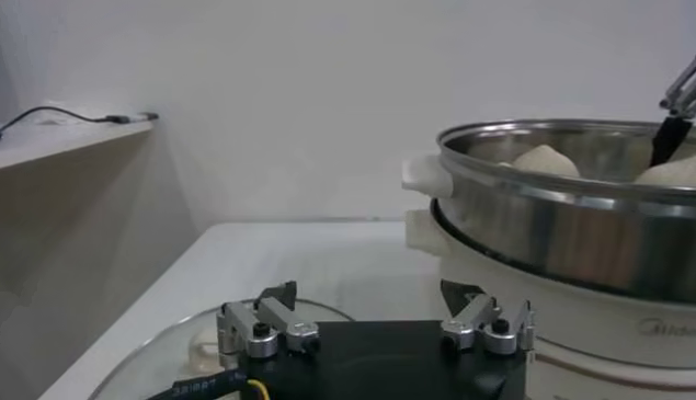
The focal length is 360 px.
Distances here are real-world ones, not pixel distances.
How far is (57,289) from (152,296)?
0.52 meters

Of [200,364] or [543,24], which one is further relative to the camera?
[543,24]

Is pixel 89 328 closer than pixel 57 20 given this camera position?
No

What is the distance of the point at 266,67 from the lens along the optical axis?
64.0 centimetres

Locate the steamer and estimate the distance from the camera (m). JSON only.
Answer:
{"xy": [544, 229], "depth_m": 0.237}

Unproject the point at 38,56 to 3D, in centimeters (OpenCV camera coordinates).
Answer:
(-56.8, -26.3, 66.1)

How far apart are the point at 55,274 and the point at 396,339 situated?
95.6 centimetres

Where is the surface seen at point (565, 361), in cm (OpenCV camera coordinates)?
(15.8, 11.7, 25.7)

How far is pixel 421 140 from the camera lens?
2.180ft

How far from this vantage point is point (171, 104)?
0.67 metres

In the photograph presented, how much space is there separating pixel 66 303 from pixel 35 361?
0.22 metres

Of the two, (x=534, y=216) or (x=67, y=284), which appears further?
(x=67, y=284)

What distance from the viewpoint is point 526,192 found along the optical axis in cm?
23.9

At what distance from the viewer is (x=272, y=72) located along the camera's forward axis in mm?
642

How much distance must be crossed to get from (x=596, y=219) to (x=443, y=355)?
14.3 centimetres

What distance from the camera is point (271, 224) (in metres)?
0.72

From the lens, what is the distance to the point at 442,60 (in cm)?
61.5

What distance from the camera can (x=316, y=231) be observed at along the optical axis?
0.68 meters
